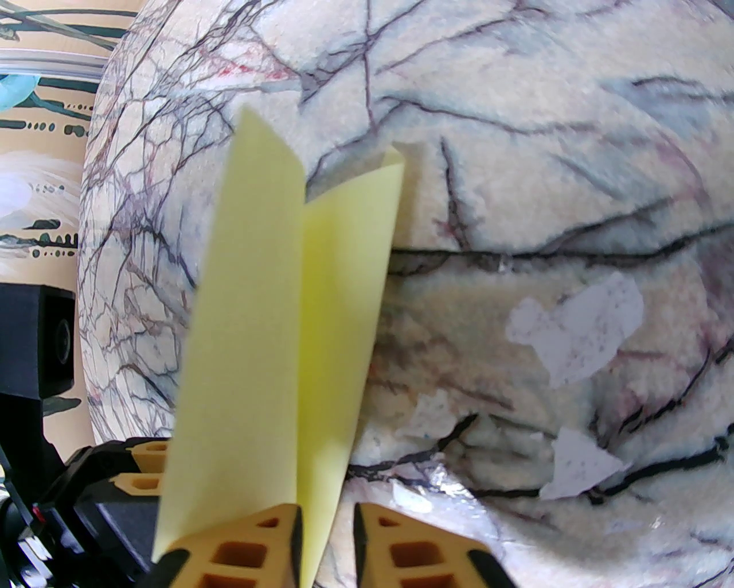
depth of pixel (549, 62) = 7.3 cm
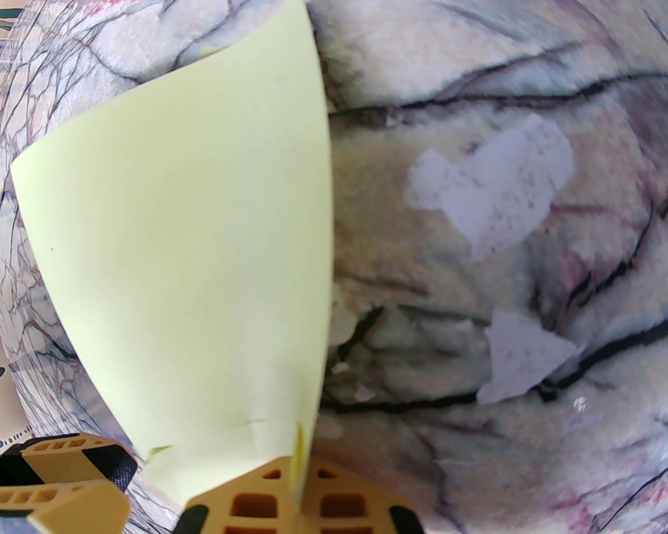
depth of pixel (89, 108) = 12.3 cm
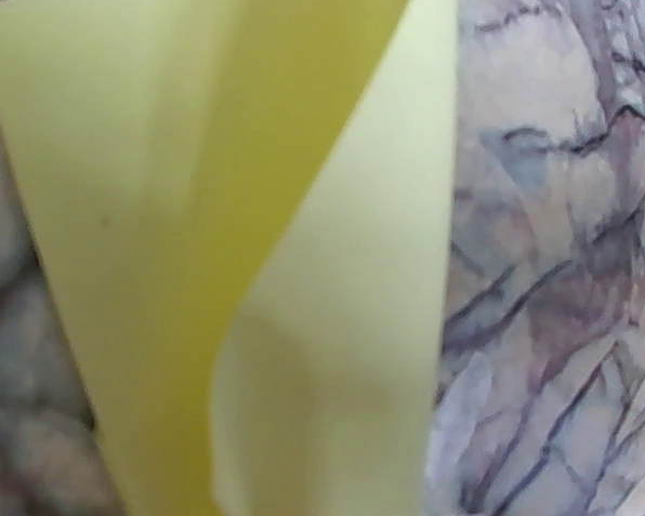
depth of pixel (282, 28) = 9.0 cm
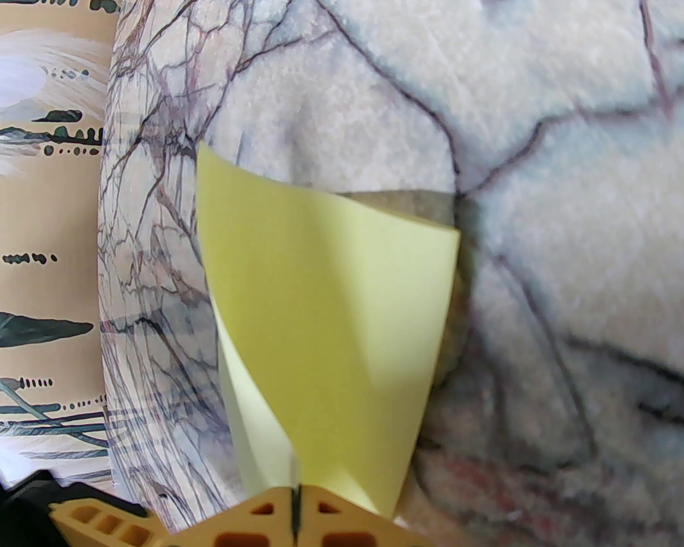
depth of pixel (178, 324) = 21.5 cm
